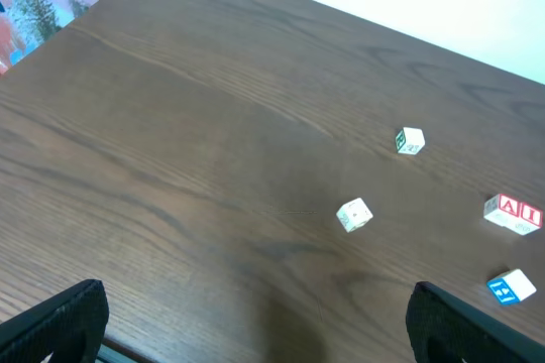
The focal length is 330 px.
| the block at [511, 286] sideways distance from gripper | 31.3 centimeters to the right |
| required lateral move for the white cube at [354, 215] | right |
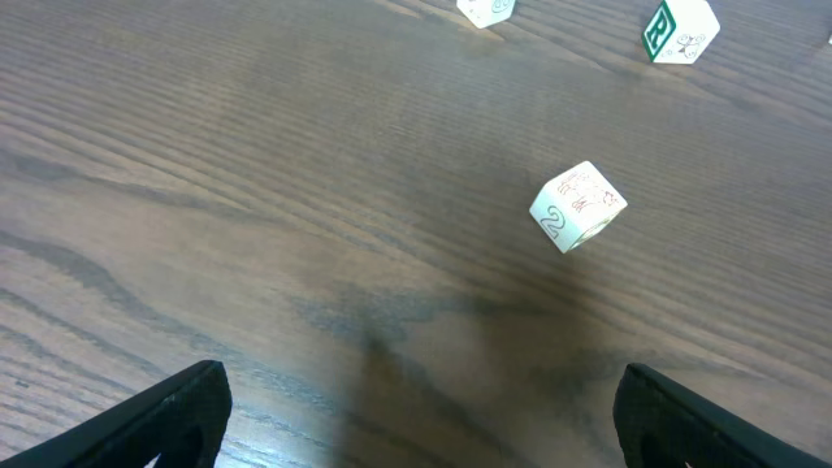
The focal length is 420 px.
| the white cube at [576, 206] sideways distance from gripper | 7.7 centimeters to the right |
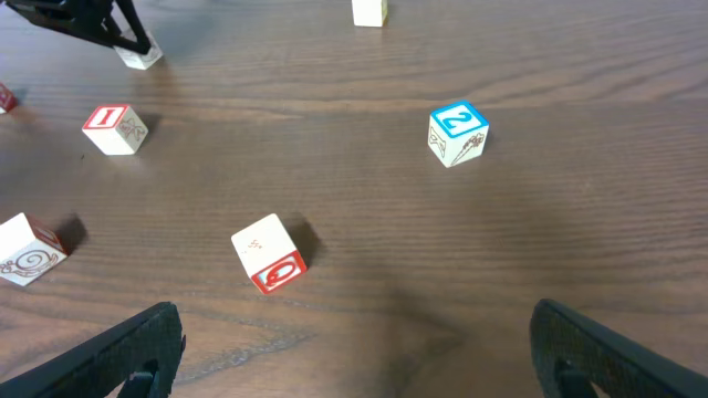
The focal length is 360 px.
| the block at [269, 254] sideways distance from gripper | 4.7 centimeters to the left |
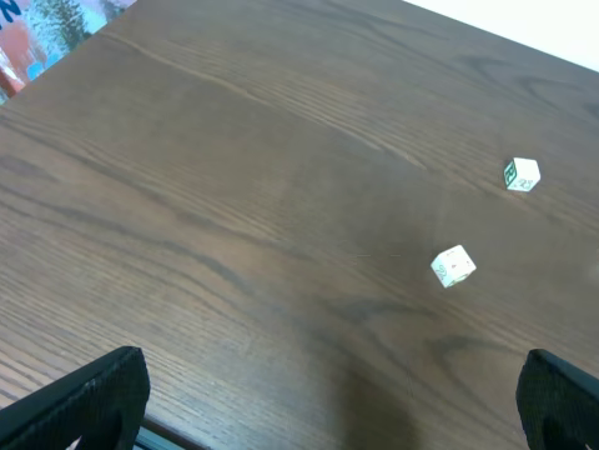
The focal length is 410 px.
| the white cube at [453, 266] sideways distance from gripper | 12.9 centimeters to the right |
